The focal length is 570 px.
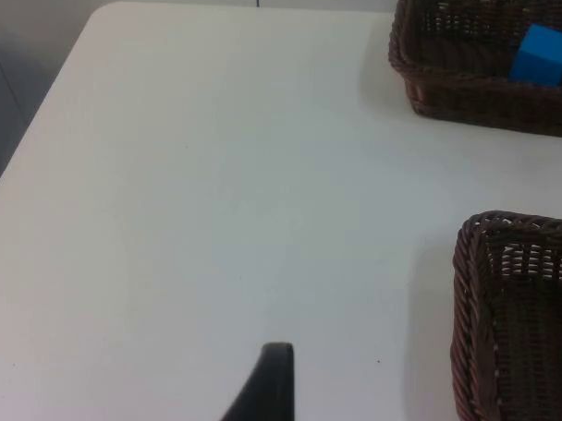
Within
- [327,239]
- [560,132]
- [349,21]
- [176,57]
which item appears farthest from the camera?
[349,21]

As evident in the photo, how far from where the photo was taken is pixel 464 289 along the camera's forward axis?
1.277 feet

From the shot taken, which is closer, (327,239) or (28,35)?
(327,239)

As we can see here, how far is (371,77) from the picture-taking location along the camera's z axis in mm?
659

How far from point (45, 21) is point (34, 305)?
502 millimetres

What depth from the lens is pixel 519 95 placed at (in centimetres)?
53.6

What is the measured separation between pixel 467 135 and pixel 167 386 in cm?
38.8

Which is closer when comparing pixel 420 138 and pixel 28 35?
pixel 420 138

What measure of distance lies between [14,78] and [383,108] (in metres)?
0.59

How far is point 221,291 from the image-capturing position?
0.46 metres

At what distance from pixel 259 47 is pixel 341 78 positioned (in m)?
0.12

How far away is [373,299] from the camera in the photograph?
45.6 cm

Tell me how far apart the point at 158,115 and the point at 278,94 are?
0.13 m

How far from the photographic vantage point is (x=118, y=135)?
1.942 feet

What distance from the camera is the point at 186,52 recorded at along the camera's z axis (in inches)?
27.28

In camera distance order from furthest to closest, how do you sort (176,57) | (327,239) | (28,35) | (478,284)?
(28,35) → (176,57) → (327,239) → (478,284)

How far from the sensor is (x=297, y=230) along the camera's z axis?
506 mm

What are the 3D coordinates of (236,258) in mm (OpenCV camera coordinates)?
(-38, 42, 485)

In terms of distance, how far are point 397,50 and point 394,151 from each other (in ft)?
0.33

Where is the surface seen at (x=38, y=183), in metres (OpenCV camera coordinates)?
(-0.229, -0.026, 0.545)

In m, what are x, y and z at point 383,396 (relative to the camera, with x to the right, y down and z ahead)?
(0.073, 0.133, 0.402)

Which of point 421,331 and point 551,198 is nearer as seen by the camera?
point 421,331

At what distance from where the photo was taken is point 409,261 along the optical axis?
1.580ft
